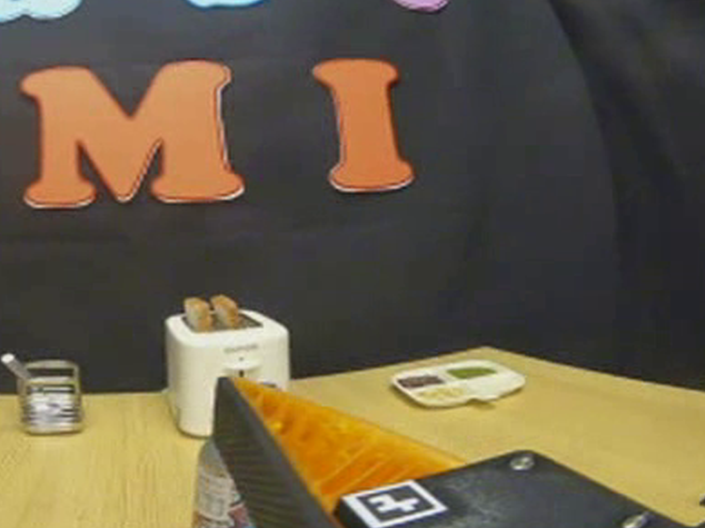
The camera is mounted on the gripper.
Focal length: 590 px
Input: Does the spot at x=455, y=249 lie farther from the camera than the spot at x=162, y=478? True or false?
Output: true
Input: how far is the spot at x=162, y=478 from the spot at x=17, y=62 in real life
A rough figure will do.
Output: 743 mm
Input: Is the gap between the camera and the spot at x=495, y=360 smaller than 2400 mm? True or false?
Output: true
